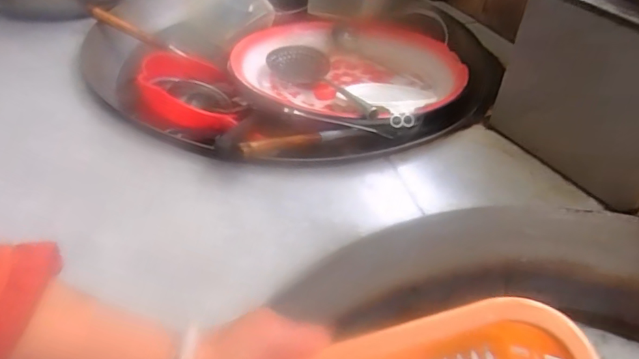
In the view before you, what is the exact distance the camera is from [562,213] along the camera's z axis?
0.660 m

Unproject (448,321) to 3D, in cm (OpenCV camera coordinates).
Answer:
(8.7, 9.6, 34.3)

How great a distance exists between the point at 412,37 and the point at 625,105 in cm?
60.6

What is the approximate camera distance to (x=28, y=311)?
0.941 ft

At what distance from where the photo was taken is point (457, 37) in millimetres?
1093

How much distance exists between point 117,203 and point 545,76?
626 mm

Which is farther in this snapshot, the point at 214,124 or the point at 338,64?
the point at 338,64

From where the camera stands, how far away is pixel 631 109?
638 millimetres

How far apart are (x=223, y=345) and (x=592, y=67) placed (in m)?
0.594

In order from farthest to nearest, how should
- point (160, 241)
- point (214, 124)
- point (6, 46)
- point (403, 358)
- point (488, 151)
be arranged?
point (6, 46) > point (214, 124) > point (488, 151) > point (160, 241) > point (403, 358)

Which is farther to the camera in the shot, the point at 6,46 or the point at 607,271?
the point at 6,46

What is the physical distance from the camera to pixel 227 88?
988mm

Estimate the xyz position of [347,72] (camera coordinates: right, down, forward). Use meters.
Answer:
(0.058, -0.225, 1.063)

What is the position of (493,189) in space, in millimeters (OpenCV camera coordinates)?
(243, 14, 709)

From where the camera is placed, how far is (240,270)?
59.8 centimetres

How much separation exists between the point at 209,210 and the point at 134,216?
0.093 meters

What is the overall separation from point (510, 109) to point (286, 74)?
0.445 m

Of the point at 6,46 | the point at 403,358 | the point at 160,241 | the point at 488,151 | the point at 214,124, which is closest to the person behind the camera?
the point at 403,358

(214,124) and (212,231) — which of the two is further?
(214,124)

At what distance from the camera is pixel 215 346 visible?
323mm

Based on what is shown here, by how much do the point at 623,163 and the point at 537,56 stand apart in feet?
0.658

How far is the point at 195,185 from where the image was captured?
2.226 ft

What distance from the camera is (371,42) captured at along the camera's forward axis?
1147 mm
